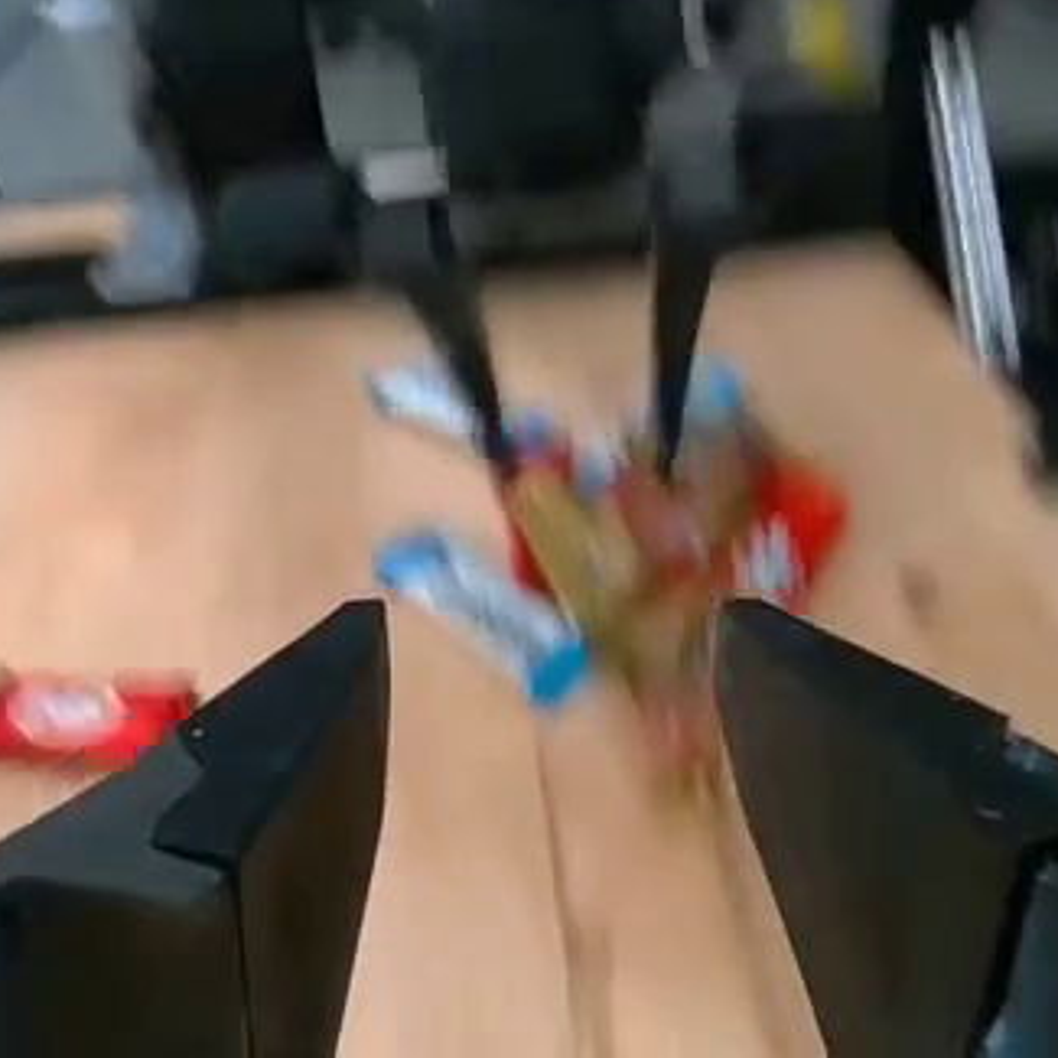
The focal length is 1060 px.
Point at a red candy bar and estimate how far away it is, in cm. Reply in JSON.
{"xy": [47, 717], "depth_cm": 36.0}
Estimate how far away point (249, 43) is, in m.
0.519
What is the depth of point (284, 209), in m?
0.308
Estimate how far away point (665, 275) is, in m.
0.295
